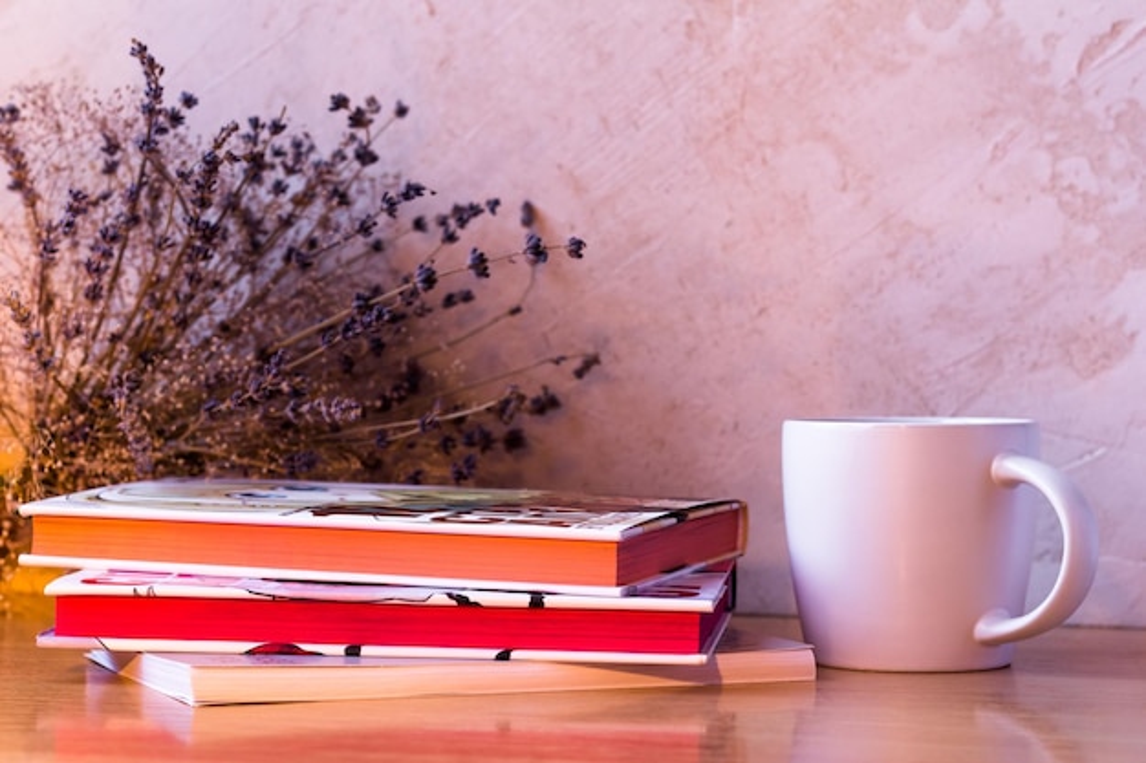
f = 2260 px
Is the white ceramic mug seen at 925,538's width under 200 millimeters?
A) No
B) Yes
B) Yes
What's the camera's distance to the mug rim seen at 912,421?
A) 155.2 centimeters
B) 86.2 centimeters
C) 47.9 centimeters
B) 86.2 centimeters
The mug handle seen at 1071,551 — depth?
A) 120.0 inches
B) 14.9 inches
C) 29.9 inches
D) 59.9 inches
C) 29.9 inches
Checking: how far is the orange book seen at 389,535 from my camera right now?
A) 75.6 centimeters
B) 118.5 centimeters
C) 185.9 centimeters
A) 75.6 centimeters
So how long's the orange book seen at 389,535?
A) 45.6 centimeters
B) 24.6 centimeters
B) 24.6 centimeters
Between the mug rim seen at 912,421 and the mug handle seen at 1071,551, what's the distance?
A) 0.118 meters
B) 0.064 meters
A) 0.118 meters
